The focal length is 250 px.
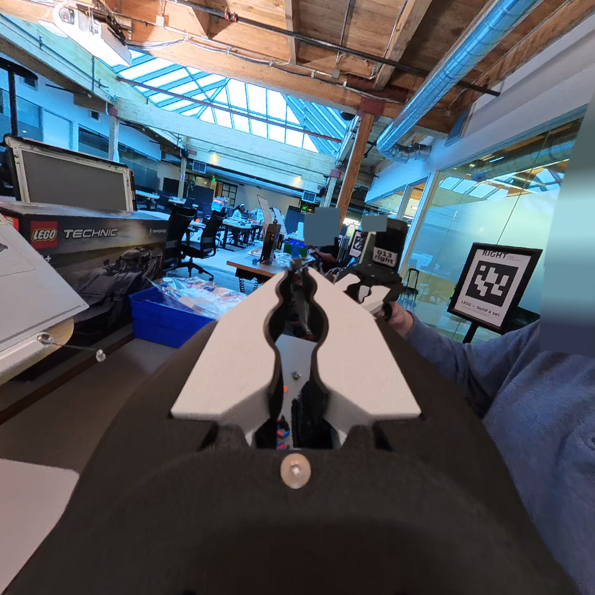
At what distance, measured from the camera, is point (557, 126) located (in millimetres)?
2113

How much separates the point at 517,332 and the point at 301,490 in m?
0.541

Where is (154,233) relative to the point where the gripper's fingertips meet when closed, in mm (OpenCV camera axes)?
(-359, -145, 476)

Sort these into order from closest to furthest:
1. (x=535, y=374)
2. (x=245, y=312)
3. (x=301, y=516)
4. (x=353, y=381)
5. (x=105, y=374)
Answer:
(x=301, y=516), (x=353, y=381), (x=245, y=312), (x=535, y=374), (x=105, y=374)

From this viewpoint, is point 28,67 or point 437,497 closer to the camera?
point 437,497

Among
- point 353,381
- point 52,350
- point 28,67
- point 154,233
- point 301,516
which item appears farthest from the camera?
point 28,67

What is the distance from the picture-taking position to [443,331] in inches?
161.98

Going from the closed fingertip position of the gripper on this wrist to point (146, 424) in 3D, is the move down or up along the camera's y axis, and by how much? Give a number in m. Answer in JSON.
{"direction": "down", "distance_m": 0.047}

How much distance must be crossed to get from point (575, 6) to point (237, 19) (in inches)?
119.69

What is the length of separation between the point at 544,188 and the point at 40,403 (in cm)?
320.1

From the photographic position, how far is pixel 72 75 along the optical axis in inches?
188.00

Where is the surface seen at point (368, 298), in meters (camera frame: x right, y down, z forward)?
(0.098, 0.001, 0.345)

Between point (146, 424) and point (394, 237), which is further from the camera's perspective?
point (394, 237)

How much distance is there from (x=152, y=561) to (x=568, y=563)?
1.176 ft

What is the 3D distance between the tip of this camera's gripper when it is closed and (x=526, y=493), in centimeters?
33.9

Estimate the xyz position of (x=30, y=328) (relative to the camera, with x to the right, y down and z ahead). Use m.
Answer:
(-0.252, 0.029, 0.235)

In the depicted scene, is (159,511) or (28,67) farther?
(28,67)

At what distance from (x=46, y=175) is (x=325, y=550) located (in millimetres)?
920

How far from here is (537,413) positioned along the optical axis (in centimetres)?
28.9

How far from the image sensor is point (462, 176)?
3341mm

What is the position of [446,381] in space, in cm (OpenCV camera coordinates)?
(4.2, 2.4, 7.1)

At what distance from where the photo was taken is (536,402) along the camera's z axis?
298 mm

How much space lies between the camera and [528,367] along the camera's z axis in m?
0.346

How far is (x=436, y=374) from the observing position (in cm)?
7.3

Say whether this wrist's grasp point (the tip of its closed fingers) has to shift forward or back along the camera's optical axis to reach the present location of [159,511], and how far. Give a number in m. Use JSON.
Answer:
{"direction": "back", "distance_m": 0.108}

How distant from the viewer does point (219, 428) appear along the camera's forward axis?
0.200 feet

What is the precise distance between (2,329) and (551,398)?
0.557 metres
